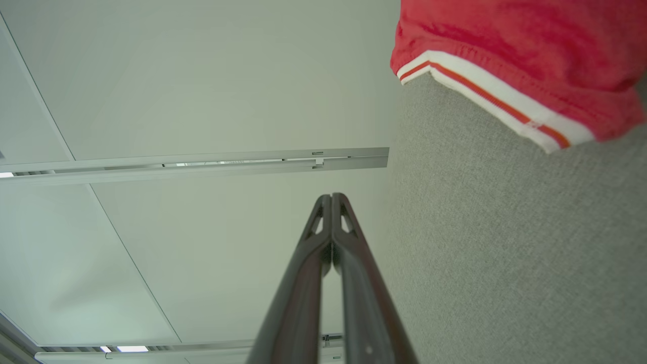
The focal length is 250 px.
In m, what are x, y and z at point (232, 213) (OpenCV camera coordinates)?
(-0.327, 0.121, 0.895)

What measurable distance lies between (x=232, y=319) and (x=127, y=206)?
29.16 inches

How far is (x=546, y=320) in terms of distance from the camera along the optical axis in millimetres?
138

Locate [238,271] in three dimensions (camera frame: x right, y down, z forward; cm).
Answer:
(-35.7, 39.0, 105.1)

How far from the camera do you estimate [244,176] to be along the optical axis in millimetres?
823

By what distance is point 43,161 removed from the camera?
0.76 m

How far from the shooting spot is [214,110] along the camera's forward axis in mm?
714

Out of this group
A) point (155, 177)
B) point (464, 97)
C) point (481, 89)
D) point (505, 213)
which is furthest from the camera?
point (155, 177)

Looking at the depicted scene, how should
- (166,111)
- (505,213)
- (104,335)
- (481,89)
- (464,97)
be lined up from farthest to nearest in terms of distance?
(104,335)
(166,111)
(464,97)
(505,213)
(481,89)

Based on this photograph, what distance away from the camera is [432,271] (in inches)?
10.55

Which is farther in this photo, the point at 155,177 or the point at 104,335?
the point at 104,335

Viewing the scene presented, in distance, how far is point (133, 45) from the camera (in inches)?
24.37

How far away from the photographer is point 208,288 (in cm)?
109.5

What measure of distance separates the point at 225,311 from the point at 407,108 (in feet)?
4.16

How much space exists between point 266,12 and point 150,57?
32.9 centimetres

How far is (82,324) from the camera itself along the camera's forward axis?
1191 mm

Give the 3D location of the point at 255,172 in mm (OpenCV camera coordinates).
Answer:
(-220, -25, 815)

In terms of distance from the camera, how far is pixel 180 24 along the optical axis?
1.979ft

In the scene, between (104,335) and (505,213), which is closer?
(505,213)

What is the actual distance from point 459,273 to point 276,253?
874 mm

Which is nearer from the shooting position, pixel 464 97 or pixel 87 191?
pixel 464 97

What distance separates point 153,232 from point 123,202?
15.3 centimetres

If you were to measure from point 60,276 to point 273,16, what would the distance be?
1348mm
